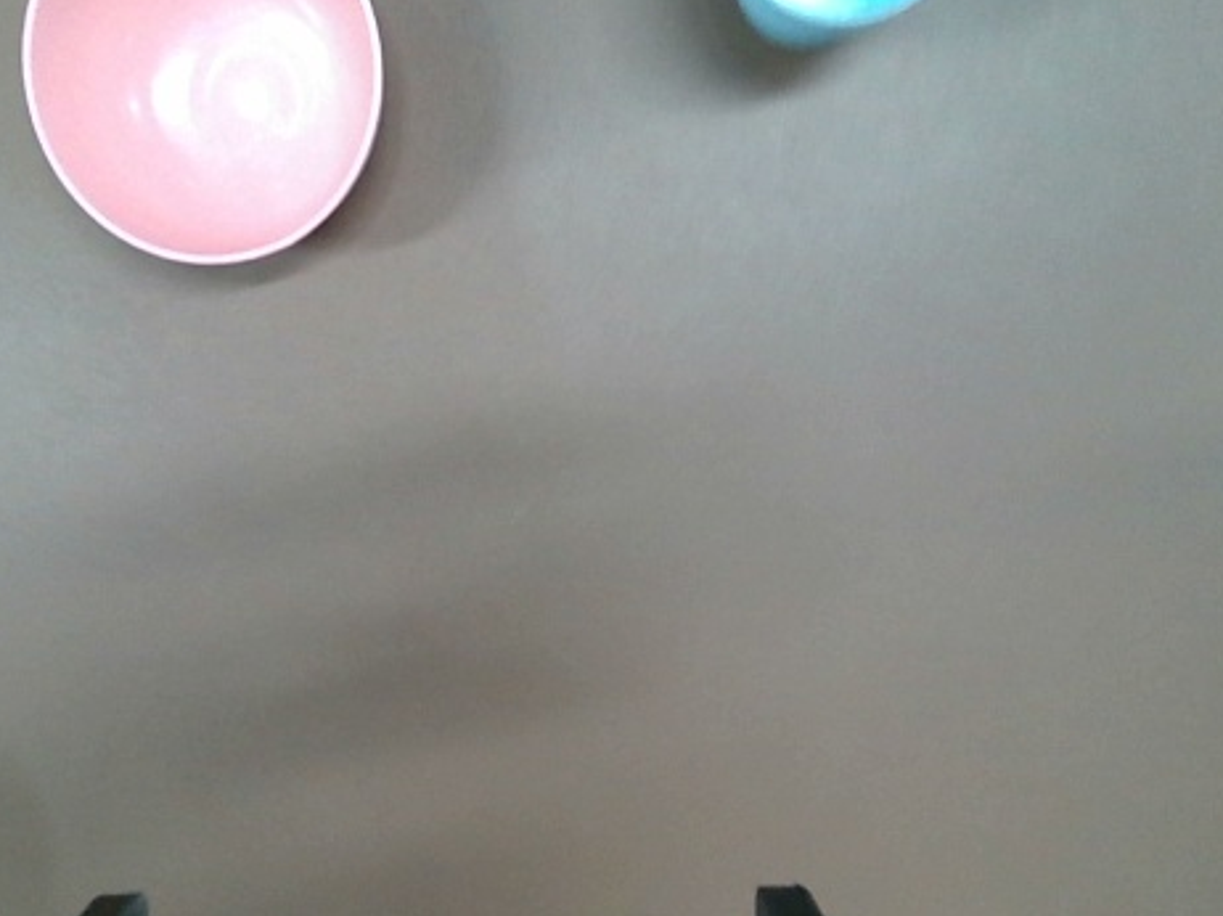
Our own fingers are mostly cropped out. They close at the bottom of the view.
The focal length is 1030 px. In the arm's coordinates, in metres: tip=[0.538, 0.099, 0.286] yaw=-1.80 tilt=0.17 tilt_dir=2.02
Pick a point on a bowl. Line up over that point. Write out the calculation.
Bowl: pixel (205, 54)
Spot straight below the gripper: (579, 521)
Offset right in the picture ≈ -0.147 m
Offset up in the picture ≈ 0.191 m
Picture right, in the arm's axes = (cos(yaw), sin(yaw)) = (cos(-1.80), sin(-1.80)) = (-0.227, -0.974)
Picture up, in the arm's axes = (-sin(yaw), cos(yaw)) = (0.974, -0.227)
Move = offset right × picture right + offset up × picture up = -0.147 × (-0.227, -0.974) + 0.191 × (0.974, -0.227) = (0.219, 0.100) m
New position = tip + move = (0.538, 0.099) + (0.219, 0.100) = (0.757, 0.199) m
Length of the move = √(0.219² + 0.100²) = 0.241 m
Already lined up (within 0.02 m)? 0.241 ≥ 0.02, so no
